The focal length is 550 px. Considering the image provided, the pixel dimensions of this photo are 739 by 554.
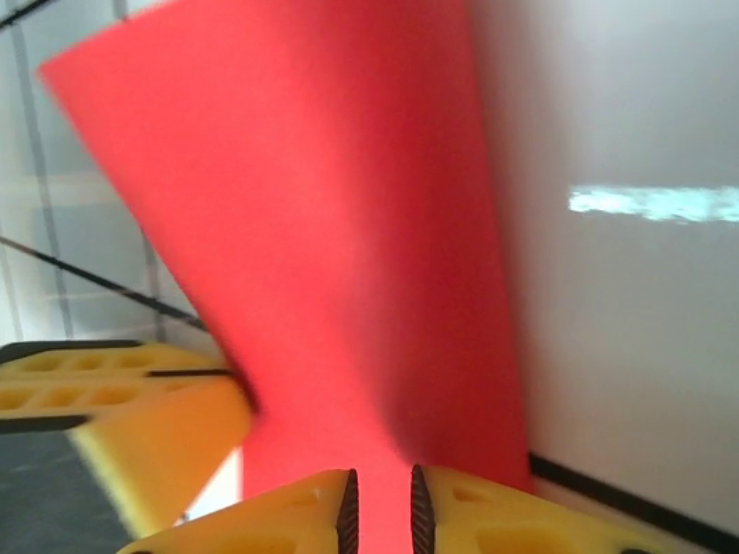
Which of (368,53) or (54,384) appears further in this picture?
(54,384)

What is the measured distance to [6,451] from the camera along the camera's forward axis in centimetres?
11.1

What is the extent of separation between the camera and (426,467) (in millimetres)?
86

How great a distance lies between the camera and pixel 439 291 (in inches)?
3.26

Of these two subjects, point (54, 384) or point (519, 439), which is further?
point (54, 384)

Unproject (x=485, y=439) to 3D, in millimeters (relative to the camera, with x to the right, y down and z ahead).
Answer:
(18, 26, 87)

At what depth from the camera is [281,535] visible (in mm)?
68

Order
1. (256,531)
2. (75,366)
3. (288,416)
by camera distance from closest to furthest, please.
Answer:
(256,531)
(288,416)
(75,366)

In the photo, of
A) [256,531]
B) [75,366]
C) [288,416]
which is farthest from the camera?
[75,366]

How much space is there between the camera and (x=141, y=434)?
11.9 centimetres

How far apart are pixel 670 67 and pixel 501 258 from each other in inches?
1.30

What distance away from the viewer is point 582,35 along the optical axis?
0.070 meters

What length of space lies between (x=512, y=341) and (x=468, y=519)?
0.028 m

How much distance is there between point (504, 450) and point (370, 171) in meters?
0.048

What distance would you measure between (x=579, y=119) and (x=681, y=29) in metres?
0.015

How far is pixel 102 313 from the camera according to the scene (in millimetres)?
215

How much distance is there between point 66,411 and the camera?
121 millimetres

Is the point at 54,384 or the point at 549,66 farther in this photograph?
the point at 54,384

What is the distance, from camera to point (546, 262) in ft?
0.259

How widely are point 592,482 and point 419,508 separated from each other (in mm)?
26

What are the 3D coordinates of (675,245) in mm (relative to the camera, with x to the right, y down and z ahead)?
(37, -4, 66)

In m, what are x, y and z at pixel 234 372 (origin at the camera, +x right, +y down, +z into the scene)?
(-0.034, 0.024, 0.138)
